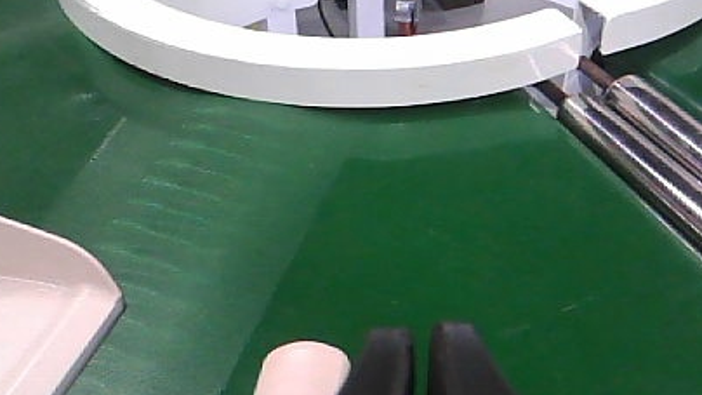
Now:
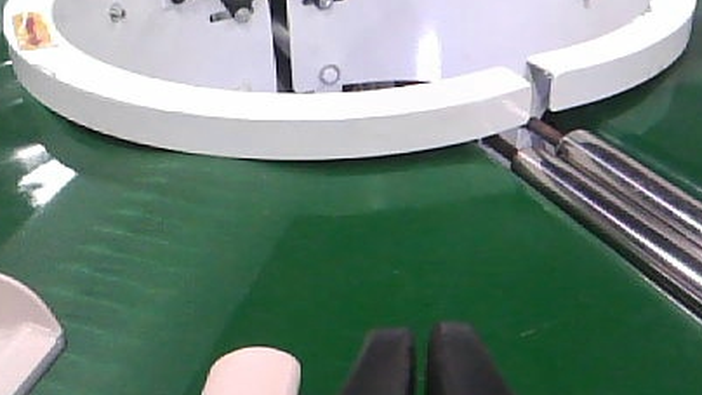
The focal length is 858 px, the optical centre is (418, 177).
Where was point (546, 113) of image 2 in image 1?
[596, 53]
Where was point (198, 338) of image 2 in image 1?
[250, 303]
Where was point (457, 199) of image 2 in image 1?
[503, 154]
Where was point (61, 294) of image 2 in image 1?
[116, 252]
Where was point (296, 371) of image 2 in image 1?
[345, 366]
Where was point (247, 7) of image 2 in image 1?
out of view
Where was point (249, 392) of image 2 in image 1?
[301, 389]
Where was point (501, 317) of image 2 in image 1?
[544, 289]
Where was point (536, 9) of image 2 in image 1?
out of view
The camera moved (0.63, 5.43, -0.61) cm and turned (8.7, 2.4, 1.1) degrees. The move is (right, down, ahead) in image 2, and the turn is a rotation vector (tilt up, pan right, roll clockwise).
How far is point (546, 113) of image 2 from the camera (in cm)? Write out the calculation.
Same point in image 1: (596, 53)
Lens distortion: small
With the camera's turn undone = (596, 53) rotated by (-8.7, -2.4, -1.1) degrees = (556, 182)
Shift in y = 182 − 113 = 69 px
Pixels from centre = 182 − 177 = 5 px
Depth = (focal length × move down − pixels from centre × move ahead) ÷ shift = (858 × 5.43 − 5 × (-0.61)) ÷ 69 = (4658.94 − (-3.05)) ÷ 69 = 4661.99 ÷ 69 = 67.6 cm
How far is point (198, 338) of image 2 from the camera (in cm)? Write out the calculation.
Same point in image 1: (250, 303)
Lens distortion: small
With the camera's turn undone = (250, 303) rotated by (-8.7, -2.4, -1.1) degrees = (209, 446)
Shift in y = 446 − 338 = 108 px
Pixels from centre = 446 − 177 = 269 px
Depth = (focal length × move down − pixels from centre × move ahead) ÷ shift = (858 × 5.43 − 269 × (-0.61)) ÷ 108 = (4658.94 − (-164.09)) ÷ 108 = 4823.03 ÷ 108 = 44.7 cm
